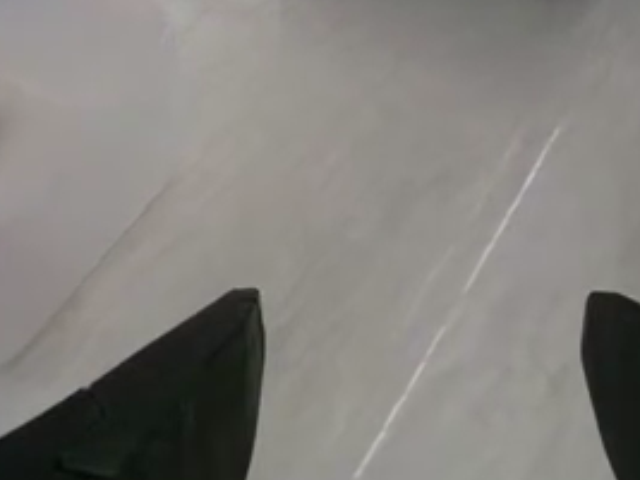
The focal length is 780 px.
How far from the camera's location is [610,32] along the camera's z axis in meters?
0.343

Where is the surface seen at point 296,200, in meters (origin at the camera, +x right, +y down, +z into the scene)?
(-0.009, -0.015, 0.290)

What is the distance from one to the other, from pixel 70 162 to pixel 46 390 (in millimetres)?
94

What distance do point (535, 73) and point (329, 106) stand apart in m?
0.091

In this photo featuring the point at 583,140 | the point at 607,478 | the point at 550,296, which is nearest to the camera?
the point at 607,478

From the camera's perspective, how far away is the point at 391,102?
1.047 ft

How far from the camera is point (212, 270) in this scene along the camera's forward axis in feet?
0.892

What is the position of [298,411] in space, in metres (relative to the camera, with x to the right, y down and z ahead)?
(-0.006, 0.052, 0.241)

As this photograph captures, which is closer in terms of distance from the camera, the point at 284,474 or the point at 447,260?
the point at 284,474

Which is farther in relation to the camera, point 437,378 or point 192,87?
point 192,87

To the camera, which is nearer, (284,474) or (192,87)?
(284,474)

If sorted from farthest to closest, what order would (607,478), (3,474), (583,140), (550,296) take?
(583,140) → (550,296) → (607,478) → (3,474)

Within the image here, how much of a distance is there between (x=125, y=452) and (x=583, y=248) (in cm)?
23.7

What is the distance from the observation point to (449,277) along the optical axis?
268mm

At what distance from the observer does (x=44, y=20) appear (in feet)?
1.153

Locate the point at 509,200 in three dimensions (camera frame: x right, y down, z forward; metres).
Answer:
(0.071, -0.015, 0.288)

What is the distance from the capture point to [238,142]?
1.006 ft

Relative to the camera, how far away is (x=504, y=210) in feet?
0.934

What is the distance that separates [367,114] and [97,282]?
0.124 m

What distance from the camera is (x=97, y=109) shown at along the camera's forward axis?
31.8cm

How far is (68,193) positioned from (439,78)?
0.157 m

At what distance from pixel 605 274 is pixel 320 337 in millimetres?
102

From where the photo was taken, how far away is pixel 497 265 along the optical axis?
0.270 meters
